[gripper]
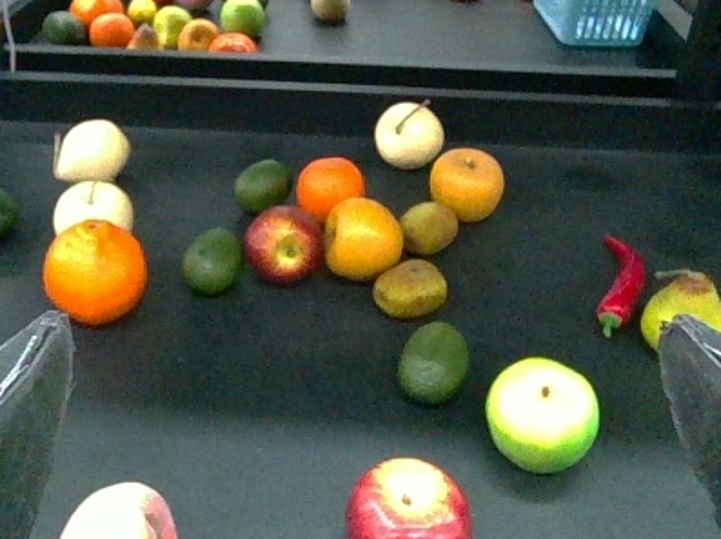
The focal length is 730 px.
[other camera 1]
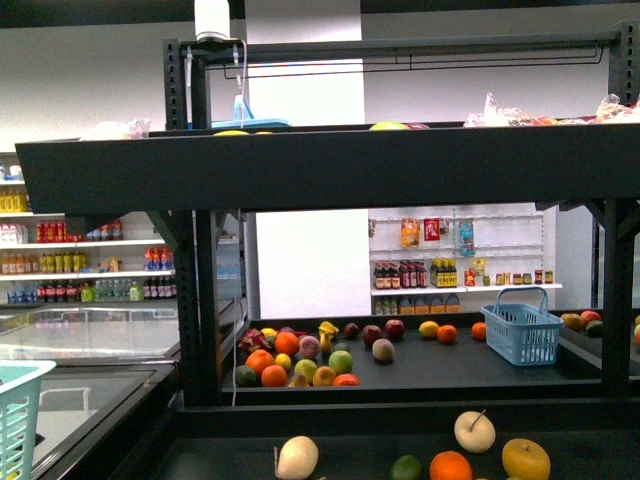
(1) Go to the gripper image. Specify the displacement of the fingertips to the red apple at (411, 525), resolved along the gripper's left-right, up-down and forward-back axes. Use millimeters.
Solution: 59 to the right, 342 down, 205 forward
